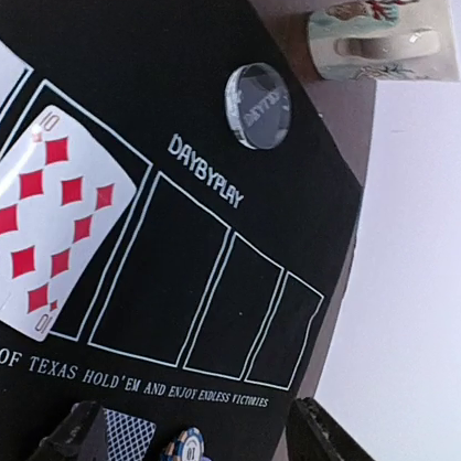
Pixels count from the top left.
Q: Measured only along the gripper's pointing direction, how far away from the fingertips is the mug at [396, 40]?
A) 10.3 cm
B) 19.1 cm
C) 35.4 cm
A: B
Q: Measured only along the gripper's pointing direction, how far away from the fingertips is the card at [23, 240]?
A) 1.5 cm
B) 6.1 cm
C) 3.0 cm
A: B
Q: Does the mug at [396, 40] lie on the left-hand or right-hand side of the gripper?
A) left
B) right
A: B
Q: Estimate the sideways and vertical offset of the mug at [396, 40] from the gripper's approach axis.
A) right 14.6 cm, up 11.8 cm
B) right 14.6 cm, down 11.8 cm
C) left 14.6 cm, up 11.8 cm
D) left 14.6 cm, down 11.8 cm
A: A
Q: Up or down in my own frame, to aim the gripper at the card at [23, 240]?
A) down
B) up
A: B
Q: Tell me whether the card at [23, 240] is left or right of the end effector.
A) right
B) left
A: B
